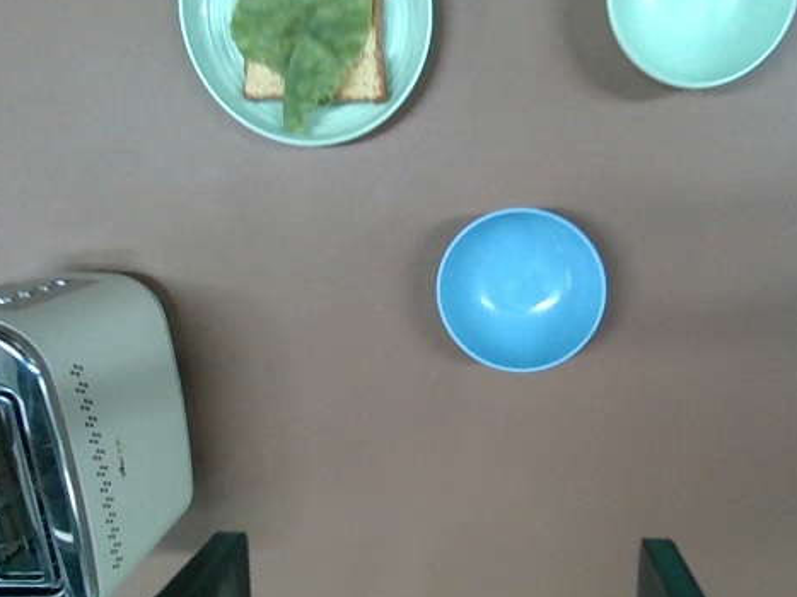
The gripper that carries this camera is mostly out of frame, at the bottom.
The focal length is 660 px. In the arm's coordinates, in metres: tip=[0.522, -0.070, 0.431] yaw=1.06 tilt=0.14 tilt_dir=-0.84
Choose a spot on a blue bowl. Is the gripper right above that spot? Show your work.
Blue bowl: at (521, 282)
Going straight down, the gripper lands at: (496, 290)
Error right in the image ≈ 0.021 m
Error up in the image ≈ 0.007 m
Image right, in the arm's axes = (cos(yaw), sin(yaw)) = (cos(1.06), sin(1.06)) = (0.489, 0.872)
Image up, in the arm's axes = (-sin(yaw), cos(yaw)) = (-0.872, 0.489)
Move = error right · image right + error up · image up = 0.021 · (0.489, 0.872) + 0.007 · (-0.872, 0.489) = (0.004, 0.022) m
Goal = tip + move = (0.522, -0.070) + (0.004, 0.022) = (0.526, -0.048) m
Distance to move = √(0.004² + 0.022²) = 0.022 m
Lined up (within 0.02 m)? 0.022 ≥ 0.02, so no
